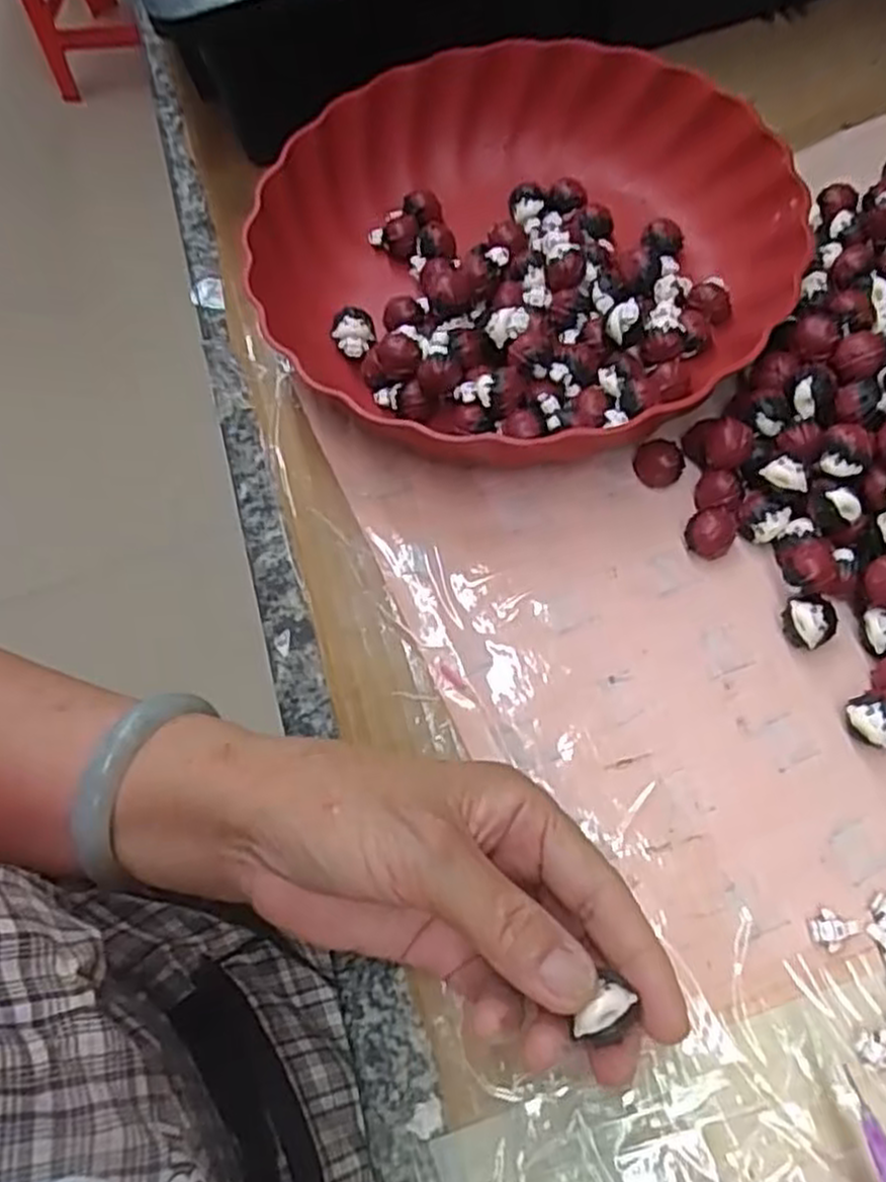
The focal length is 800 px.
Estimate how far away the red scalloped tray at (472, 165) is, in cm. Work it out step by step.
Opposite edges: (245, 252), (812, 252)
Real span ≈ 26.9 cm
Span in pixels = 812 − 245 = 567 px
Distance = focal length × real span ÷ span in pixels = 800 × 26.9 ÷ 567 = 38.0 cm
